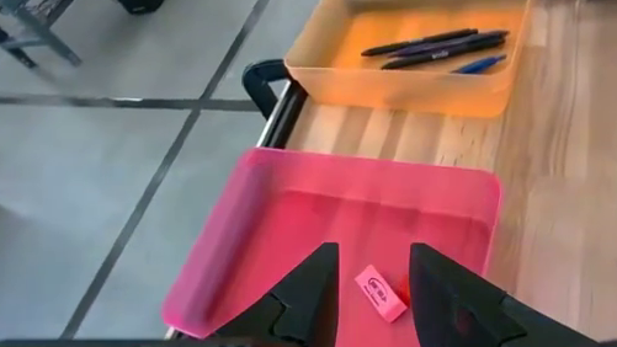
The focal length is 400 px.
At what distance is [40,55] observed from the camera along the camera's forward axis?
3.662 meters

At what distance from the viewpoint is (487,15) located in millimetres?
483

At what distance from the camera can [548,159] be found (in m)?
0.350

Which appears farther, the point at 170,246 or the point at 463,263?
the point at 170,246

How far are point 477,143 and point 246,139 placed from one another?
5.478 feet

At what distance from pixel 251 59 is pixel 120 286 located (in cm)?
137.4

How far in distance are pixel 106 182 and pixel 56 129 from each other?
911 millimetres

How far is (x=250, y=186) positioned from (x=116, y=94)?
2.693 m

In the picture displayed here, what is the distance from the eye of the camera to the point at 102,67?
3.072 meters

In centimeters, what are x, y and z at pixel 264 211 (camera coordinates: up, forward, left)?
(-4.2, 44.8, 4.8)

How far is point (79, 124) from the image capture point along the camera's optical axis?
9.075 ft

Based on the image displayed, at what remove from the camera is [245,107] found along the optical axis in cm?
213.7

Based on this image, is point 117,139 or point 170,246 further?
point 117,139

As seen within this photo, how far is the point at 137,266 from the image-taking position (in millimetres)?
1822

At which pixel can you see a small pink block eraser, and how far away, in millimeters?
[381, 292], 337 millimeters

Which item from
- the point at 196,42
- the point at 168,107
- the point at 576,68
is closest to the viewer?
the point at 576,68

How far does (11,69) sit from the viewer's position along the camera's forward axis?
3.756 meters

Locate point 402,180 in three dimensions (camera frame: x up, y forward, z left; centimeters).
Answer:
(-0.6, 35.6, -8.5)
